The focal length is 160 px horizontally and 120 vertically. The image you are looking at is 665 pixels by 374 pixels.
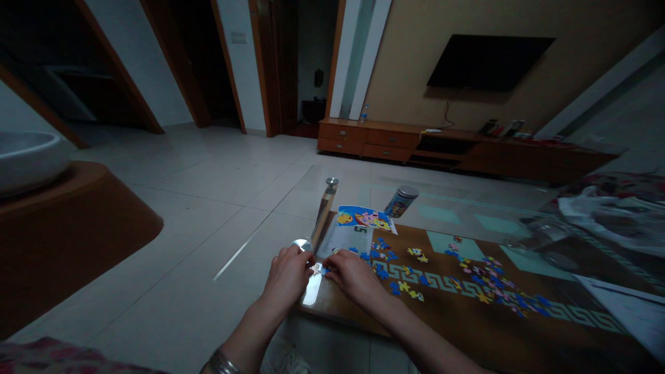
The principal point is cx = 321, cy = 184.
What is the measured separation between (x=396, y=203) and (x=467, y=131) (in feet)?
6.310

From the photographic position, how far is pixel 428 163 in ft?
5.601

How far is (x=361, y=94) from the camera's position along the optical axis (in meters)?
1.589

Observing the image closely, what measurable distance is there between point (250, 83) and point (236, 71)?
17.7cm

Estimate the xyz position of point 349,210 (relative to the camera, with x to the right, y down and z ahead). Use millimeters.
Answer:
(81, 101, 477)

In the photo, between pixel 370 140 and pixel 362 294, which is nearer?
pixel 362 294

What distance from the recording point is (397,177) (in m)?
1.454

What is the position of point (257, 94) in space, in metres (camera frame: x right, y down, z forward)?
(-0.742, -1.395, 1.883)

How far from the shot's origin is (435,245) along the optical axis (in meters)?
0.408

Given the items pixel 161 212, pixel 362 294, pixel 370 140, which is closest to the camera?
pixel 362 294

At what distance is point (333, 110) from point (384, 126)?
591mm

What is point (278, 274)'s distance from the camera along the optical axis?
0.254 metres

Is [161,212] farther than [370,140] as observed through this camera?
No

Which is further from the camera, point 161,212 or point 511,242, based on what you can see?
point 161,212

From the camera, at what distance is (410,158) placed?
5.441ft

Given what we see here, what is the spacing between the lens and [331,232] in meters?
0.775

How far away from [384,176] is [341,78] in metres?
1.291

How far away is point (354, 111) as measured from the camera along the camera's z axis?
1.717 metres

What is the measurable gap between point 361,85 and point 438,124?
3.032 feet

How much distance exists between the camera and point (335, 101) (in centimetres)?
166.7

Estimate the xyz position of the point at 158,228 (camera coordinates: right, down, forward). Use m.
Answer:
(-0.830, 0.292, 0.822)

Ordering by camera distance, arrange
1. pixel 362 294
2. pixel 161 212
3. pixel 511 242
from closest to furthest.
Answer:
pixel 362 294 < pixel 511 242 < pixel 161 212

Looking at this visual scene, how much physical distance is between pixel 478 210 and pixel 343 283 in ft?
1.923
